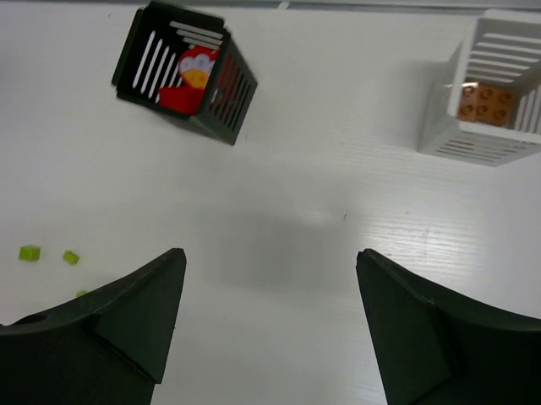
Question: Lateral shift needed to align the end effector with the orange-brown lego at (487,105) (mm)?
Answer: right 202

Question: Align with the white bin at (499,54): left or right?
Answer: right

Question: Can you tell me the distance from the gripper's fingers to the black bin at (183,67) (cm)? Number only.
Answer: 23.9

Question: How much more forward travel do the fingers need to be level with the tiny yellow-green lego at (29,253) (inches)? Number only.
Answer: 5.3

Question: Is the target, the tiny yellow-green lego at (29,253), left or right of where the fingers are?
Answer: left

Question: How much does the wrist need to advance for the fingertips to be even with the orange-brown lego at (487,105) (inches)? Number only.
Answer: 7.5

